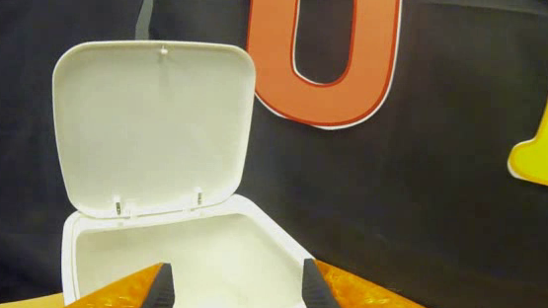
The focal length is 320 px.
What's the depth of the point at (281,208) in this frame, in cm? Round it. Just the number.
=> 58
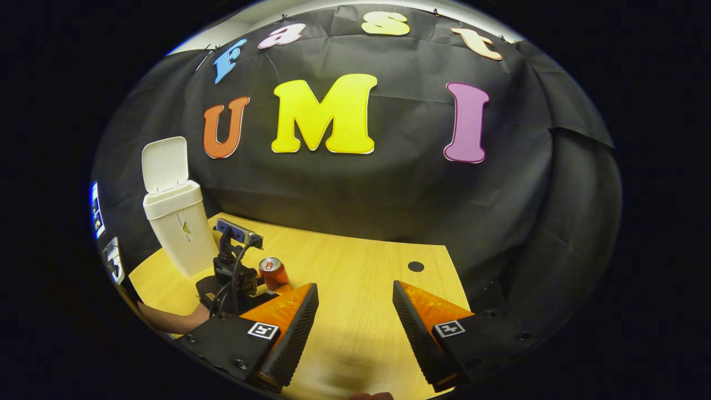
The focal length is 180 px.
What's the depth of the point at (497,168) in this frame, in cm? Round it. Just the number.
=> 46
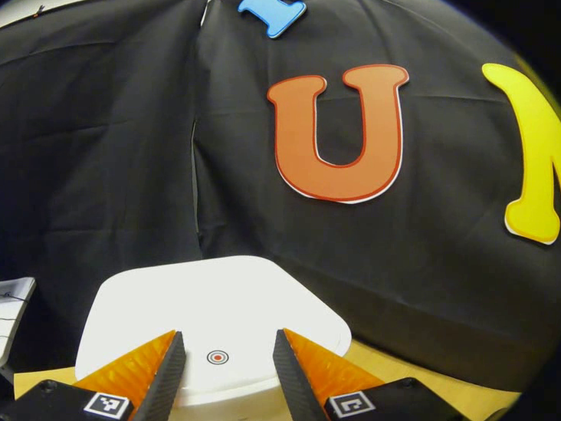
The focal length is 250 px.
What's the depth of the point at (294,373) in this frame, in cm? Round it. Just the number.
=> 9
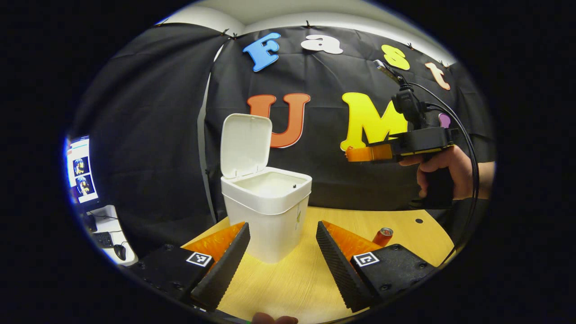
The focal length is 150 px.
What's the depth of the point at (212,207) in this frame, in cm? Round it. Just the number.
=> 83
